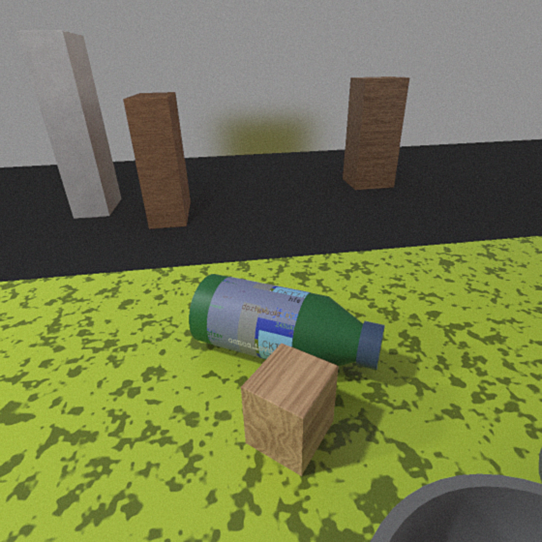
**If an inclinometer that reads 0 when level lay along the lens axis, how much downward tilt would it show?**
29 deg

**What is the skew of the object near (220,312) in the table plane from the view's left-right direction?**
22 deg

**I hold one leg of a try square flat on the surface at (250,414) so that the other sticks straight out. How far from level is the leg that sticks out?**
0 deg

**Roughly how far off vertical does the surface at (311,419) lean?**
0 deg

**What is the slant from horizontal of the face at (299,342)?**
69 deg

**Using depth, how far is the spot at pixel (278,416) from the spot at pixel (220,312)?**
9 centimeters

